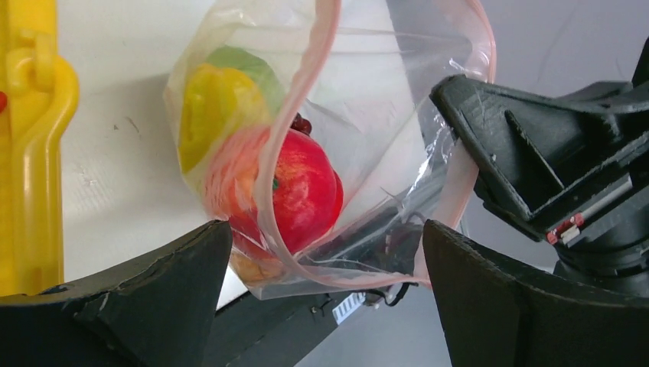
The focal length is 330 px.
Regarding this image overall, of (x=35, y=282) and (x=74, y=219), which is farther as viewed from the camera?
(x=74, y=219)

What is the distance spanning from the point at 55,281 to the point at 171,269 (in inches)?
2.55

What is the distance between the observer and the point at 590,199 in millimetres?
157

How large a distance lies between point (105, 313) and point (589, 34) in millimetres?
658

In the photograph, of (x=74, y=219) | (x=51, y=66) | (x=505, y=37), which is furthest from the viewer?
(x=505, y=37)

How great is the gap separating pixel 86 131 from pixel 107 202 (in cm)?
7.3

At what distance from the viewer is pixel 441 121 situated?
170mm

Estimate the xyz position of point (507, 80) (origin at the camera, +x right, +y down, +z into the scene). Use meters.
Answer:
(0.329, -0.190, 0.585)

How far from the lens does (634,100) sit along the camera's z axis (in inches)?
6.30

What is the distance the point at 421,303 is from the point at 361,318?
163 mm

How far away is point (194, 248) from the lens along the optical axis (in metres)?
0.108

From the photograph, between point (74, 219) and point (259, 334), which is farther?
point (259, 334)

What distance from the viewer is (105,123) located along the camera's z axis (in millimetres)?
336

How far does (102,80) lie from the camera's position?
13.28 inches

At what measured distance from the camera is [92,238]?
1.061 ft

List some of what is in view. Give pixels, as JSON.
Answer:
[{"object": "red tomato", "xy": [302, 191]}, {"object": "zipper", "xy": [266, 172]}]

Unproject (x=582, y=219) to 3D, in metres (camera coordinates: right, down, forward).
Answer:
(0.128, 0.017, 0.160)

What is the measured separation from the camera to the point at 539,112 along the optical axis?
0.163 m
